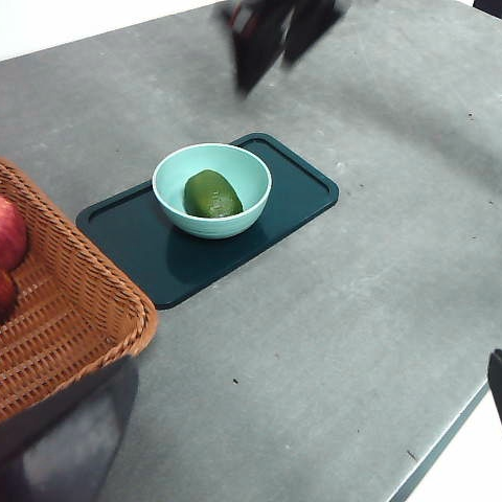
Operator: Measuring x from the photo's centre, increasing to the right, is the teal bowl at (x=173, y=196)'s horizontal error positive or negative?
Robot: negative
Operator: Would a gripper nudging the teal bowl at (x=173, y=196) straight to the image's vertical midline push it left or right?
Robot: right
